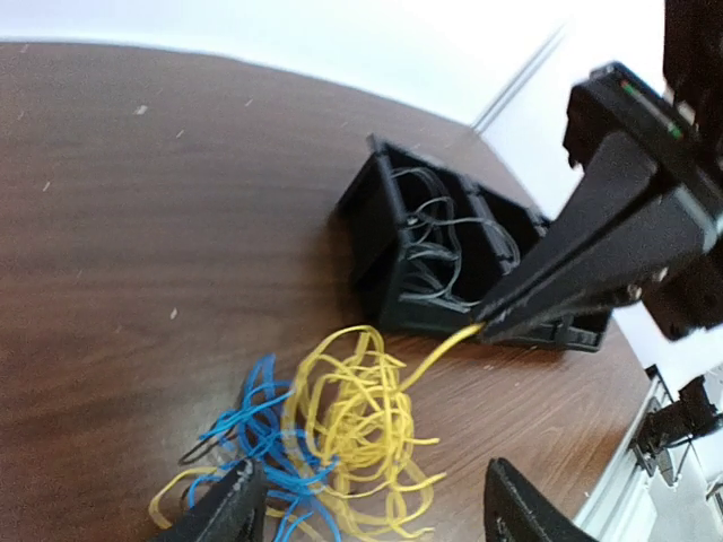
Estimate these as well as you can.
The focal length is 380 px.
(1) Along the viewing direction, how far away is pixel (310, 117) (centimetres)? Use a full sentence.
Solution: Seen from the camera, pixel (310, 117) lies at a depth of 46.7 cm.
(2) I'm trying to figure out how much farther back pixel (313, 236) is than pixel (408, 510). Any idea (centimetres)? Use a full sentence.
Solution: Compared with pixel (408, 510), pixel (313, 236) is farther from the lens by 11.1 cm.
(3) With pixel (557, 418) as zero, what's the depth of pixel (454, 16) (centimetres)? Use a full sentence.
Solution: Seen from the camera, pixel (454, 16) lies further off than pixel (557, 418) by about 22.3 cm.
(4) Depth reading at pixel (328, 300) (centimetres)? Tell me briefly.
Solution: The scene depth at pixel (328, 300) is 30.1 cm.
(5) How far does the camera sit from pixel (672, 245) (centimetres)? Tell me briefly.
Solution: Pixel (672, 245) sits 8.7 cm from the camera.
